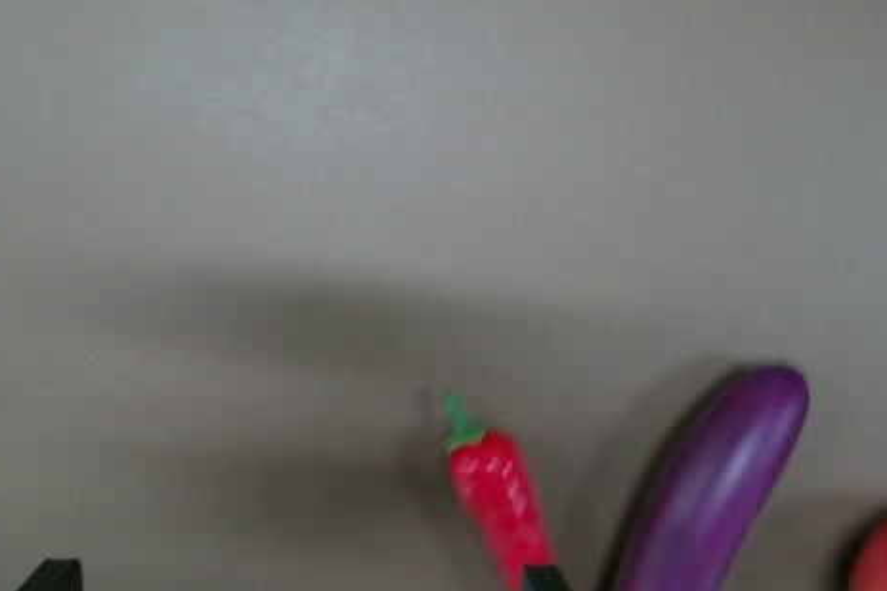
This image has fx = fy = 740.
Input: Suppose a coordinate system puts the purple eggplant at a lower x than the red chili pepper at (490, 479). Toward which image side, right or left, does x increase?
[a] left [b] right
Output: [a]
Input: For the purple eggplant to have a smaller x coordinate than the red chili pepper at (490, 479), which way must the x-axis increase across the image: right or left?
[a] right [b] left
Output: [b]
